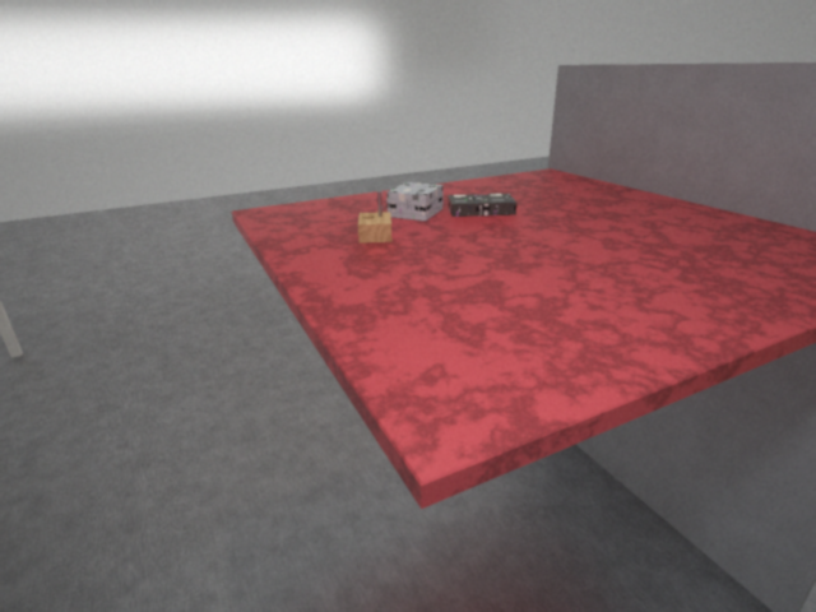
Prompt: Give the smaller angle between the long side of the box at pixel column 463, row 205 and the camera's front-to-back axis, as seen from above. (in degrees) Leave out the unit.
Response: 89

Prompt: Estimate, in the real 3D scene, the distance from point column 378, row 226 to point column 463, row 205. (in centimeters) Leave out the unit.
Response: 23.8

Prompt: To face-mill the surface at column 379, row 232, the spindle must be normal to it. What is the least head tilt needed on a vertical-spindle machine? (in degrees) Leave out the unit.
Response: 90

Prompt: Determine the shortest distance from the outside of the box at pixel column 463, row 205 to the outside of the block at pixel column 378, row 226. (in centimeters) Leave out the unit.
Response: 15.3

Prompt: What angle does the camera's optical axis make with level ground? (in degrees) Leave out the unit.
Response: 26

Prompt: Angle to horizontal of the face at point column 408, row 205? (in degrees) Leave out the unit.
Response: 90

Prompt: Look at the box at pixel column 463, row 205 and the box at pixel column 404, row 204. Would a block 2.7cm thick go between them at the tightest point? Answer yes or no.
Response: no

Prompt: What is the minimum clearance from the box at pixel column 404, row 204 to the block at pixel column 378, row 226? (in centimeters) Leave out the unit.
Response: 7.8

